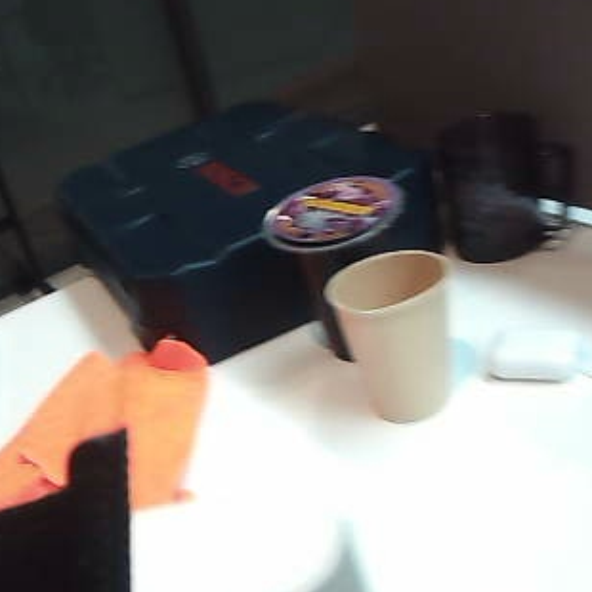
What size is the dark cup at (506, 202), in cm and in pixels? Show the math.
Physical size ≈ 11.4 cm
Opposite edges: (506, 113), (506, 258)
Apparent size = 258 − 113 = 145 px
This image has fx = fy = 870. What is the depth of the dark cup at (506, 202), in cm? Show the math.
Depth = focal length × physical size ÷ apparent size = 870 × 11.4 ÷ 145 = 68.4 cm
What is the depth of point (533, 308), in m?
0.642
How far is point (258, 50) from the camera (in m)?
2.932
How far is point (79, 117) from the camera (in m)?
2.732
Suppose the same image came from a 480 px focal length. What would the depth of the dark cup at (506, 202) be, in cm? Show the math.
Depth = focal length × physical size ÷ apparent size = 480 × 11.4 ÷ 145 = 37.7 cm
